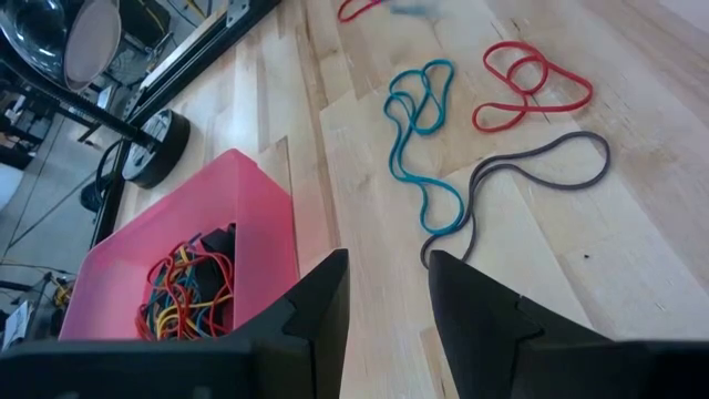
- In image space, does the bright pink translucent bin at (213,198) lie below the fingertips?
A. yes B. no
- B.
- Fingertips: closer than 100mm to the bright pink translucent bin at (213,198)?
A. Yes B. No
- B.
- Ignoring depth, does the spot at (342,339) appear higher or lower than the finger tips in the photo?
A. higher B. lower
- B.
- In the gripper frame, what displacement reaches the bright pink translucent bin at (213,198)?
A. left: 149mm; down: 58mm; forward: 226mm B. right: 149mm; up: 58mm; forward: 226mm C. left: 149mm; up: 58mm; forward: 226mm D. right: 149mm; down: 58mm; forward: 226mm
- A.
